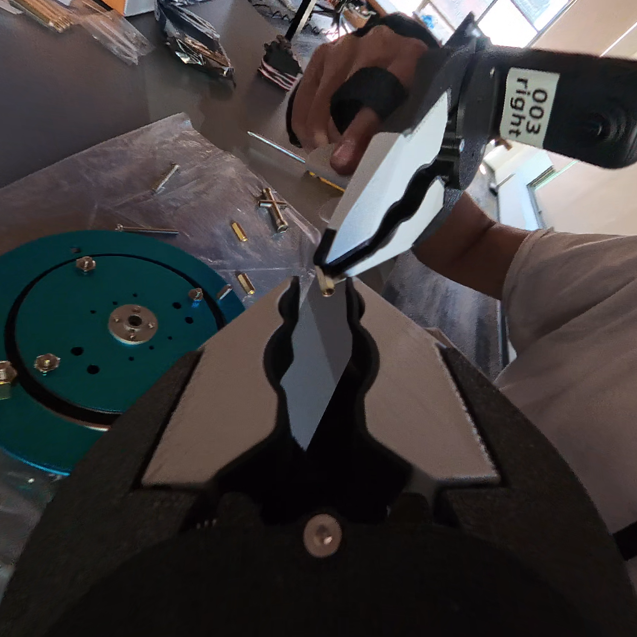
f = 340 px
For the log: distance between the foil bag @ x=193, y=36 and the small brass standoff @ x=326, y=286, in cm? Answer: Around 36.8 cm.
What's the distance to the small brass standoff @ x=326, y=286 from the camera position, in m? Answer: Around 0.148 m.
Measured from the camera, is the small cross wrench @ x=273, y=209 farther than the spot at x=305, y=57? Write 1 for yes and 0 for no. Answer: 0
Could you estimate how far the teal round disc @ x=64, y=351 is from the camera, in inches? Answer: Around 5.6 in.
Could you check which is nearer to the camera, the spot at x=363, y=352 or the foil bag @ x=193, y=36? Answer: The spot at x=363, y=352.
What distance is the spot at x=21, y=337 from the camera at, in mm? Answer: Around 136 mm.
